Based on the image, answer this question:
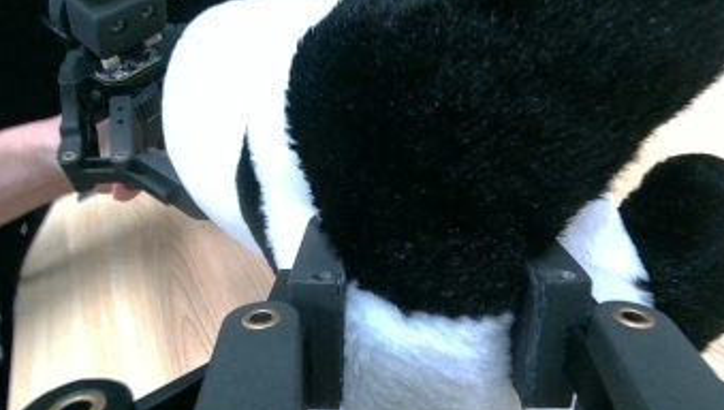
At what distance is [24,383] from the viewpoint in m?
0.318

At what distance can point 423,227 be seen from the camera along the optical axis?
77mm

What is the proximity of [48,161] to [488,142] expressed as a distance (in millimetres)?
320

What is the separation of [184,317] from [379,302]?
0.262 m

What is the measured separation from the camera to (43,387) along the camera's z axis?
0.308 meters

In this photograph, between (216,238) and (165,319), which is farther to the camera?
(216,238)

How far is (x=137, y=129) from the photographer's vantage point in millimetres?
230

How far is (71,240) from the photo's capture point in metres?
0.424

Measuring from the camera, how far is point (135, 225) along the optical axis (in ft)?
1.327

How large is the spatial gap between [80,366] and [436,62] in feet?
1.111

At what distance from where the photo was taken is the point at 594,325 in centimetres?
6.7

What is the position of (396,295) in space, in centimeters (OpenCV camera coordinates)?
(0.6, 1.6, 8.2)

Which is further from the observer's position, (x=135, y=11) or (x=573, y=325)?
(x=135, y=11)

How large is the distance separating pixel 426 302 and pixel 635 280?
44mm

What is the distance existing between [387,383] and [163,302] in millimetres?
283

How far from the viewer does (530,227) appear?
7.4 centimetres

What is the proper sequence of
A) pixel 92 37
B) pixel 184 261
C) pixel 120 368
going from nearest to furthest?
pixel 92 37 → pixel 120 368 → pixel 184 261

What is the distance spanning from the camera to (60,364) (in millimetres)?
318

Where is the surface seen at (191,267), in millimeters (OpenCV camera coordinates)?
(-124, 46, 342)

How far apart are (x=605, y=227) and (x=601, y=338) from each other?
0.036 m

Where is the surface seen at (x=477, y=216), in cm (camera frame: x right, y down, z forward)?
(1.8, 0.2, 7.3)

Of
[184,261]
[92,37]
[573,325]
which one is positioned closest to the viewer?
[573,325]

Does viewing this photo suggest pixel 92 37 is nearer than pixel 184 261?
Yes
